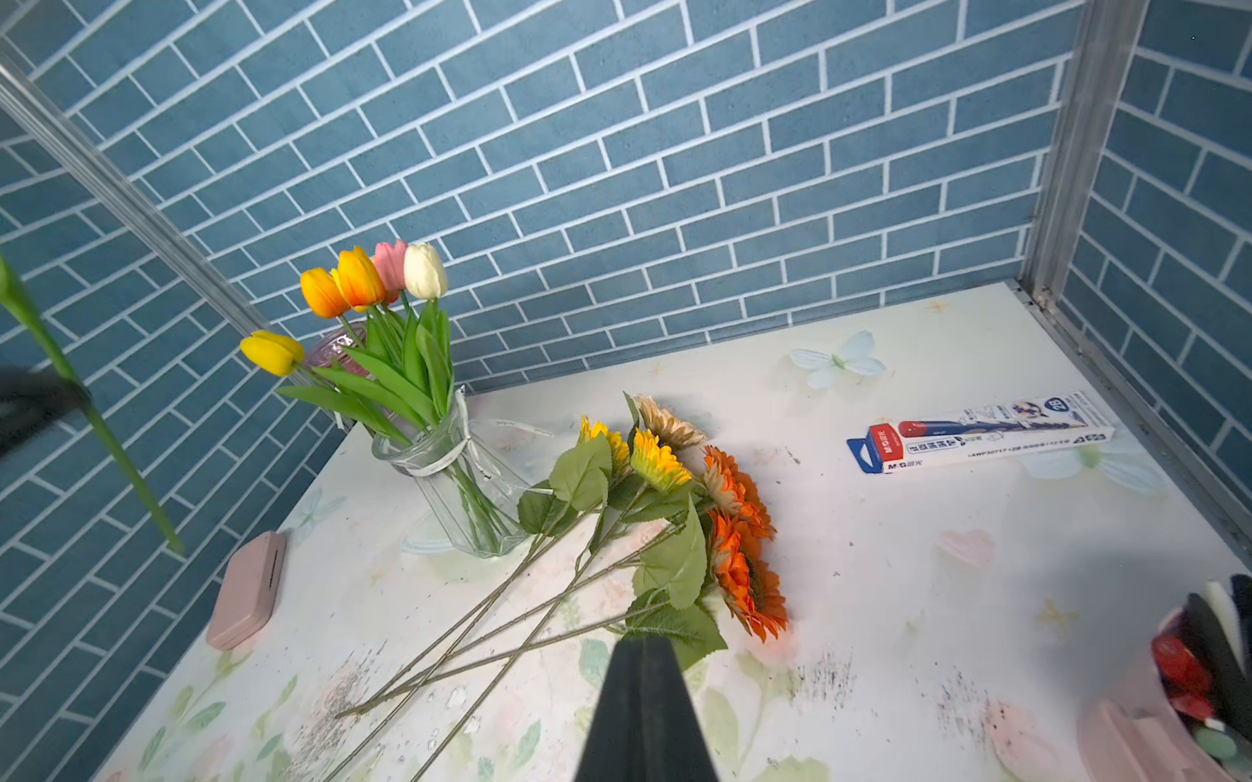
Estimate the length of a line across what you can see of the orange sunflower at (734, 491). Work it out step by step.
Real span ≈ 9.6 cm
Edge pixels: (705, 458), (773, 537)
Span in pixels = sqrt((773 - 705)^2 + (537 - 458)^2) = 104 px
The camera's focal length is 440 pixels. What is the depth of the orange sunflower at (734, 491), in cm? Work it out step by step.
Depth = focal length * real span / span in pixels = 440 * 9.6 / 104 = 40.6 cm
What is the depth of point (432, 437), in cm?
43.6
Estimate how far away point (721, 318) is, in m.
0.680
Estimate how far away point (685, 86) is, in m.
0.496
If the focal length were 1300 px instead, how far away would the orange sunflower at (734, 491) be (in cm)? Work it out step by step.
Depth = focal length * real span / span in pixels = 1300 * 9.6 / 104 = 120.0 cm
